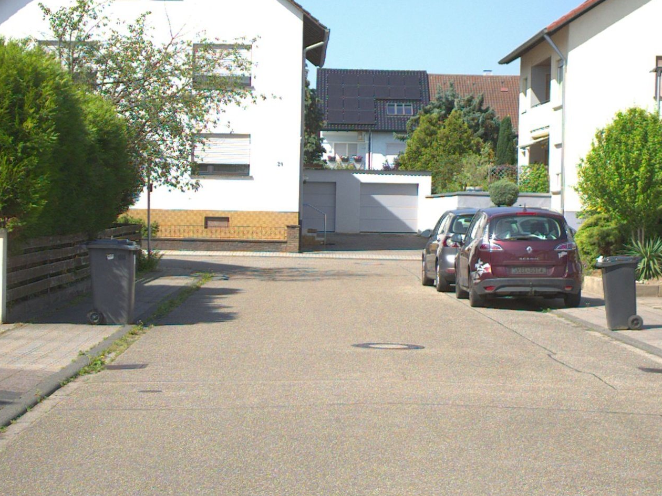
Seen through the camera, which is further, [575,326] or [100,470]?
[575,326]

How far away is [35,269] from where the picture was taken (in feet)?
79.2

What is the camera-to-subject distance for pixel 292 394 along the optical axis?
1451cm

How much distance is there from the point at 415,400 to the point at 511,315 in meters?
13.1

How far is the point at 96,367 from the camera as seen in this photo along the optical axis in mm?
16895

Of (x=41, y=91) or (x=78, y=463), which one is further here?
(x=41, y=91)

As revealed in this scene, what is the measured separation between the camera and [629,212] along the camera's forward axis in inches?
1322

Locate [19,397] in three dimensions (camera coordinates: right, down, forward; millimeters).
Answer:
(-2444, 1164, 14112)

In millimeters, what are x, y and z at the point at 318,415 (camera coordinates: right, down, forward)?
(-91, 1217, 13148)

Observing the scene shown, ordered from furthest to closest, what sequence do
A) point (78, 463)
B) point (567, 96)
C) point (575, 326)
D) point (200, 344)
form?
point (567, 96), point (575, 326), point (200, 344), point (78, 463)

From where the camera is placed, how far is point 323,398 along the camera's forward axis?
14.2 m

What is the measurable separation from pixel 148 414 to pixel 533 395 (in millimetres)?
3380

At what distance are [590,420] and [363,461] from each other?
3.02m

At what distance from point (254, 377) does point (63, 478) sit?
6.05 m

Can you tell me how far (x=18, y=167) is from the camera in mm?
21729

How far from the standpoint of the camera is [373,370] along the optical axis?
16.8 m

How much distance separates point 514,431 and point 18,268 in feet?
35.6

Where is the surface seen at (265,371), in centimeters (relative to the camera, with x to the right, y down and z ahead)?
(-61, 114, 1671)

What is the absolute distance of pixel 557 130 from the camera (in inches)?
2490

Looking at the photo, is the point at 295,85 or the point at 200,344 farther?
the point at 295,85

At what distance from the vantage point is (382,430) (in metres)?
12.3

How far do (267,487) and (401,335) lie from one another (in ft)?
37.9

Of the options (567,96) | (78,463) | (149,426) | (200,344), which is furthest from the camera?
(567,96)
